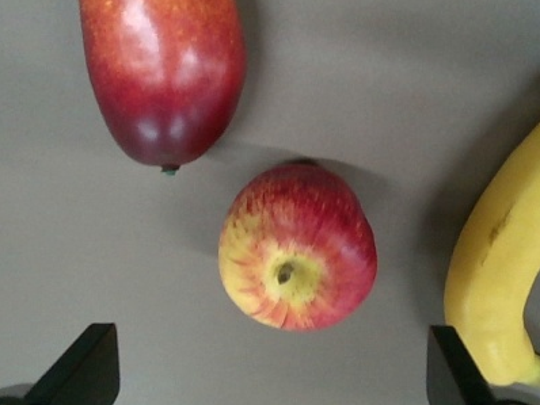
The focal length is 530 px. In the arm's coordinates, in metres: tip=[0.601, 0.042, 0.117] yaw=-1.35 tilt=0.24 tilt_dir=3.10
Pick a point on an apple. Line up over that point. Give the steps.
Apple: pixel (296, 237)
Going straight down, the gripper lands at: (290, 255)
Offset right in the image ≈ 0.003 m
Offset up in the image ≈ 0.009 m
Image right, in the arm's axes = (cos(yaw), sin(yaw)) = (cos(-1.35), sin(-1.35)) = (0.219, -0.976)
Image up, in the arm's axes = (-sin(yaw), cos(yaw)) = (0.976, 0.219)
Move = offset right * image right + offset up * image up = 0.003 * (0.219, -0.976) + 0.009 * (0.976, 0.219) = (0.009, -0.001) m
Goal = tip + move = (0.601, 0.042) + (0.009, -0.001) = (0.610, 0.041) m
Distance to move = sqrt(0.009^2 + (-0.001)^2) = 0.009 m
Lined up to begin with (within 0.02 m)? 0.009 < 0.02, so yes
